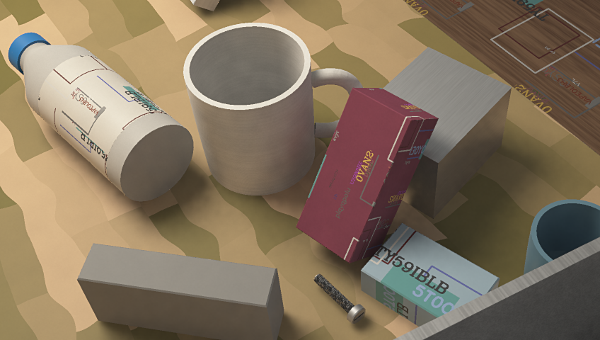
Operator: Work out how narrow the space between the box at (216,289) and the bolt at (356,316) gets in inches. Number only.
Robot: 0.9
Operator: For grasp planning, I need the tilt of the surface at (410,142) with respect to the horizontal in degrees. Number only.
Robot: 90
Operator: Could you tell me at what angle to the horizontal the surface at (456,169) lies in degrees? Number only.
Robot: 90
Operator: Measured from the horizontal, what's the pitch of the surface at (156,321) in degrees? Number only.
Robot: 90
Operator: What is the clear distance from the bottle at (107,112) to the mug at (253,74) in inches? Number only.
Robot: 0.2
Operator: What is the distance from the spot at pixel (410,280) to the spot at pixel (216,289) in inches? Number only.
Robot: 4.3
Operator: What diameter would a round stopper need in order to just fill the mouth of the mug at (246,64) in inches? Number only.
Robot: 2.8
